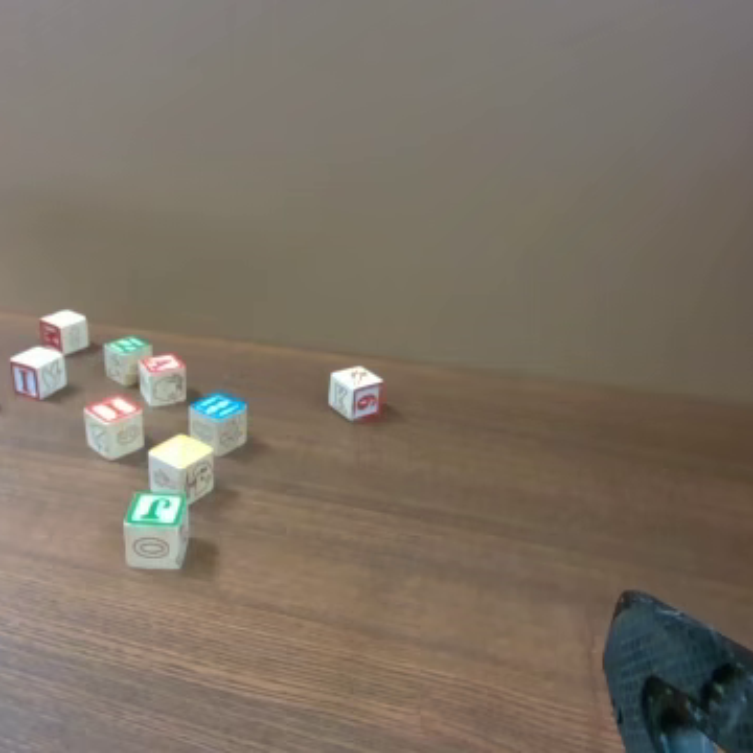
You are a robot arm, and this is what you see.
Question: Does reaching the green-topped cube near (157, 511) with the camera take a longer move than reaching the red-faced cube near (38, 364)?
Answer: no

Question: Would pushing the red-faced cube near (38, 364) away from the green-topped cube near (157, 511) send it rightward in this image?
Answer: no

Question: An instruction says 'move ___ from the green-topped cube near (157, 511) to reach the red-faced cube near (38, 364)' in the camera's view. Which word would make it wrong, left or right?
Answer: right

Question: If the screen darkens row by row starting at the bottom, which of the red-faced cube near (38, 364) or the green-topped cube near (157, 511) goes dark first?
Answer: the green-topped cube

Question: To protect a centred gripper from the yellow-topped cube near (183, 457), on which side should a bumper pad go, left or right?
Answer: left

